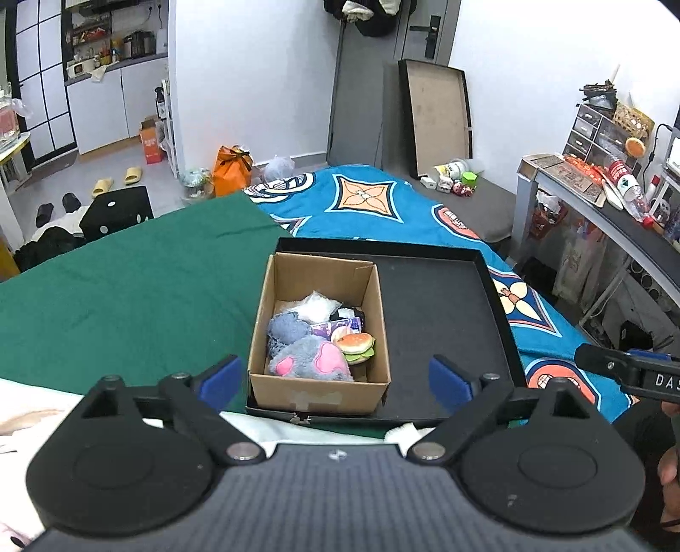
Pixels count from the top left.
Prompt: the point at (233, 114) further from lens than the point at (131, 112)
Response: no

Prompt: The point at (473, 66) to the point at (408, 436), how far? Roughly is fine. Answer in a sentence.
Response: The direct distance between the point at (473, 66) and the point at (408, 436) works out to 1229 mm.

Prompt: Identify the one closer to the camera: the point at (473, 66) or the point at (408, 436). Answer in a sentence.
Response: Looking at the point at (473, 66) and the point at (408, 436), what sits nearer the lens is the point at (408, 436).

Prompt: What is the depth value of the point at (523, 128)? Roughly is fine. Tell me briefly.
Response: The point at (523, 128) is at a depth of 864 mm.

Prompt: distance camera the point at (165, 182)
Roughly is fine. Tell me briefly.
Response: The point at (165, 182) sits 1621 mm from the camera.

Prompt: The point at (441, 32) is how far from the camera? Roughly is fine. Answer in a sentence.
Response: From the lens, the point at (441, 32) is about 918 mm away.

